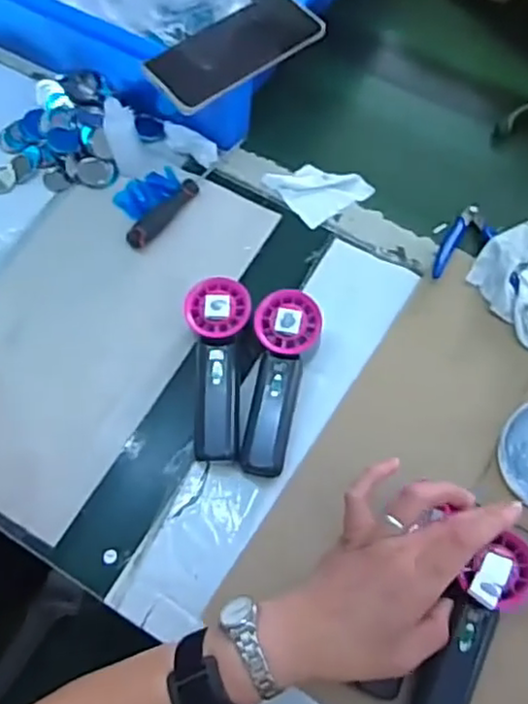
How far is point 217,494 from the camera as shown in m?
0.548

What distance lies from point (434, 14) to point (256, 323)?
54.3 centimetres

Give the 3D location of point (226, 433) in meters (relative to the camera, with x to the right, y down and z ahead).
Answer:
(-0.032, 0.069, 0.547)

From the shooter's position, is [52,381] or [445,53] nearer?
[52,381]

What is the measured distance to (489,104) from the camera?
835mm

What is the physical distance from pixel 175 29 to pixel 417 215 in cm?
31.2

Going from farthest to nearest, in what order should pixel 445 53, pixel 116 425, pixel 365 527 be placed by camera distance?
1. pixel 445 53
2. pixel 116 425
3. pixel 365 527

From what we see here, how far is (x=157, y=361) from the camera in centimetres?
60.8

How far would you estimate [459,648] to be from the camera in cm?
46.2

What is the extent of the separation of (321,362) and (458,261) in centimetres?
17.1

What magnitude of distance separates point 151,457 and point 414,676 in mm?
275

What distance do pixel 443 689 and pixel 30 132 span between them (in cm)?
65.9

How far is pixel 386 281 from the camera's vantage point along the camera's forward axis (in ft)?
2.052

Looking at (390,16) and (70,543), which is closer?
(70,543)

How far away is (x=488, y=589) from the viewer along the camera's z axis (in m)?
0.449

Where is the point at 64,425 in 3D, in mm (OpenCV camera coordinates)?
(-179, 67, 584)

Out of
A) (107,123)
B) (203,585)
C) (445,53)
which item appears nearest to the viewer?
(203,585)

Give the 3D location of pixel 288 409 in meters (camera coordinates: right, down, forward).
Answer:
(0.021, 0.049, 0.555)

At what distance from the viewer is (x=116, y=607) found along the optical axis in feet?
1.688

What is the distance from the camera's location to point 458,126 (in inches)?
29.46

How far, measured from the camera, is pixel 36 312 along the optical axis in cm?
61.3

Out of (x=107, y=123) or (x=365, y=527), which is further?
(x=107, y=123)

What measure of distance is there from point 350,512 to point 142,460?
20.8cm
